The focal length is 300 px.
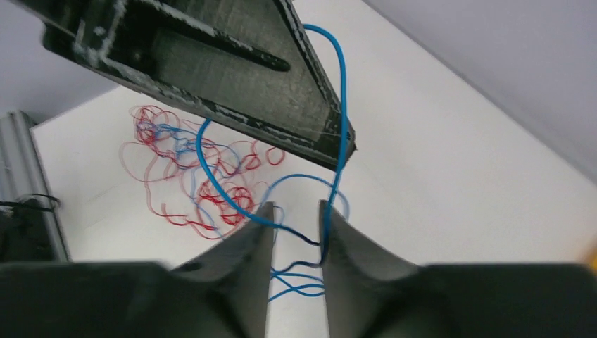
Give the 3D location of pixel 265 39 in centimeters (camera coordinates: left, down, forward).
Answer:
(1.2, -4.6, 10.5)

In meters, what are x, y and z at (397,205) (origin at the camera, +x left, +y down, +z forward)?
(-0.147, 0.050, 0.454)

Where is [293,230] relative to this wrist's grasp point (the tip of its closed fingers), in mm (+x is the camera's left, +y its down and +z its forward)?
(6, 68, 296)

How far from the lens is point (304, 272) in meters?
0.418

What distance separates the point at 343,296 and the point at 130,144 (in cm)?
55.8

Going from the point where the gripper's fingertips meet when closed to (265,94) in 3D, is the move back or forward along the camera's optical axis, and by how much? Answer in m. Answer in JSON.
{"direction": "back", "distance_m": 0.043}

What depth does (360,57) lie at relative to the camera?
594mm

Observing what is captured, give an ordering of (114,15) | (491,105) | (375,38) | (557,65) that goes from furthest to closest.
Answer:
(375,38) → (491,105) → (557,65) → (114,15)

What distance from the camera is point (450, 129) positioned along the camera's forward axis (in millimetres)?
509

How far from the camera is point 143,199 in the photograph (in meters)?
0.481

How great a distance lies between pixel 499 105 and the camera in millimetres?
537

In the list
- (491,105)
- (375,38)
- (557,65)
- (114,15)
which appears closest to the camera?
(114,15)

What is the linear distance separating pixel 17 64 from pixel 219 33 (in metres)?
0.646

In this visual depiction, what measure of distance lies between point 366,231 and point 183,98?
0.383 meters

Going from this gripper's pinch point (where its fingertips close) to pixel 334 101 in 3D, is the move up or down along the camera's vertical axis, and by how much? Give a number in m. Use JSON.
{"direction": "up", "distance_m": 0.043}

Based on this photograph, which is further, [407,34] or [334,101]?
[407,34]

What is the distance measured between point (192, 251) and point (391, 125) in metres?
0.376

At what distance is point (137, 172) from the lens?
1.656ft

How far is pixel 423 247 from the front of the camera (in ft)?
1.395

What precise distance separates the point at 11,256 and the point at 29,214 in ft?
0.233

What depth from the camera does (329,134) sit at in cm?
10.8

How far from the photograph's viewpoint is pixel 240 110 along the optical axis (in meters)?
0.106

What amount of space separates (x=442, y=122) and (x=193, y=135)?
430 millimetres

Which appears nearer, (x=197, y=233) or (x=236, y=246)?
(x=236, y=246)

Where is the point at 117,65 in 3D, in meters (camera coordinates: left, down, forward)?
(0.056, -0.032, 0.092)

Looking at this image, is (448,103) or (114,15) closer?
(114,15)

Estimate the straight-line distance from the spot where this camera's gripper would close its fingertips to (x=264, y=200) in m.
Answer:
0.325
